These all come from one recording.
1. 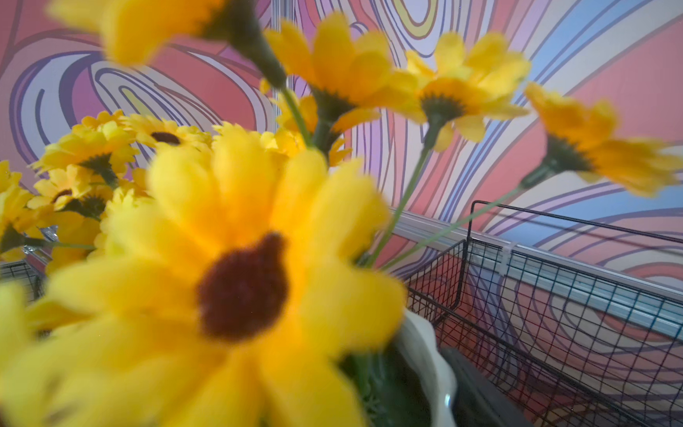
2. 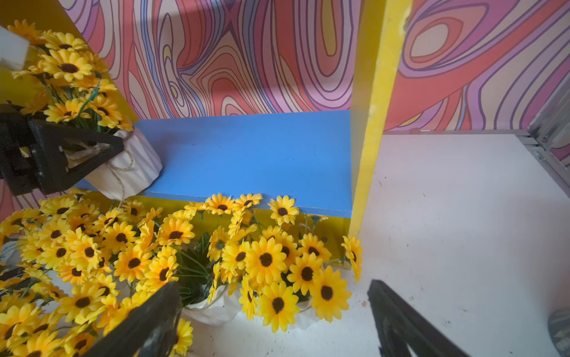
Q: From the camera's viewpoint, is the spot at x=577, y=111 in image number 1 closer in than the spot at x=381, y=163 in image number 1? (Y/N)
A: Y
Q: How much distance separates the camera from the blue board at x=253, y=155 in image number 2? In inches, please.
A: 12.5 inches, roughly.
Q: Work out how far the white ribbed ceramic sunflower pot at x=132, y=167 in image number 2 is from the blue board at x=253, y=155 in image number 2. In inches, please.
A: 6.8 inches or so.
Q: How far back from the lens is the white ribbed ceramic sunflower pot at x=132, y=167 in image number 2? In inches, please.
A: Depth: 11.2 inches.
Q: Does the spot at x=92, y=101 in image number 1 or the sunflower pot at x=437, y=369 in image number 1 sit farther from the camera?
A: The spot at x=92, y=101 in image number 1.
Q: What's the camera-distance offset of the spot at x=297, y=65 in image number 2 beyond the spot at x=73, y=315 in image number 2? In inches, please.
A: Around 12.0 inches deeper.
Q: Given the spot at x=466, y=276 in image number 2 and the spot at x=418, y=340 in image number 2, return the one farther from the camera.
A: Looks like the spot at x=466, y=276 in image number 2.
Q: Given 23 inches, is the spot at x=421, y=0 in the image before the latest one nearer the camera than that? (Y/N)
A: Y
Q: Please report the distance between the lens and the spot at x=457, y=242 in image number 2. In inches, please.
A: Roughly 12.3 inches.
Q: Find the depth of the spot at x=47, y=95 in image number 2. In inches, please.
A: Estimated at 9.5 inches.
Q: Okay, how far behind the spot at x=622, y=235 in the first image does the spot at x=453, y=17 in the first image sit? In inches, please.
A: Estimated 3.0 inches.
